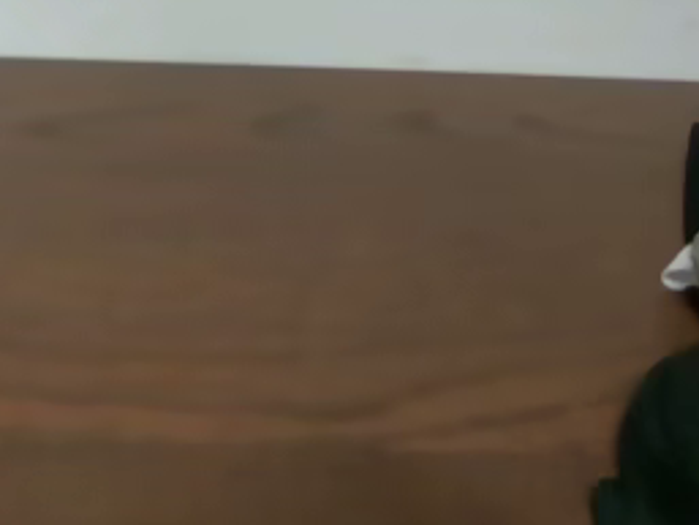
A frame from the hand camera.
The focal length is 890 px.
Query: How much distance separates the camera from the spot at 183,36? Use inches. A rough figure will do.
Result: The camera is 23 inches from the spot at 183,36.
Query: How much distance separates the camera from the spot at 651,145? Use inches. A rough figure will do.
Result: The camera is 21 inches from the spot at 651,145.
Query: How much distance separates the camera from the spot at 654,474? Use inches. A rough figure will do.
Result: The camera is 12 inches from the spot at 654,474.
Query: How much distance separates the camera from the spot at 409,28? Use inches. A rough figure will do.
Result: The camera is 23 inches from the spot at 409,28.
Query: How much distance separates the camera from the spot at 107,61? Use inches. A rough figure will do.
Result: The camera is 23 inches from the spot at 107,61.
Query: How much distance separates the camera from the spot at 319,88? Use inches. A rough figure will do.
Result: The camera is 22 inches from the spot at 319,88.
